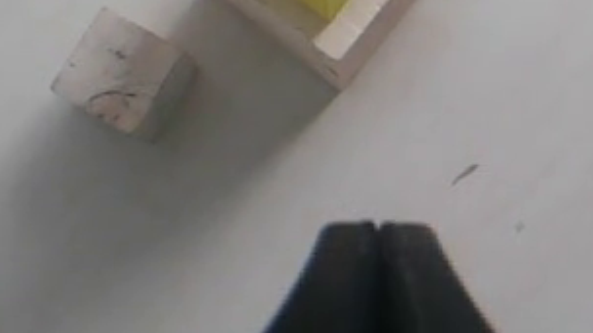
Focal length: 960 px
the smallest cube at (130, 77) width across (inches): 2
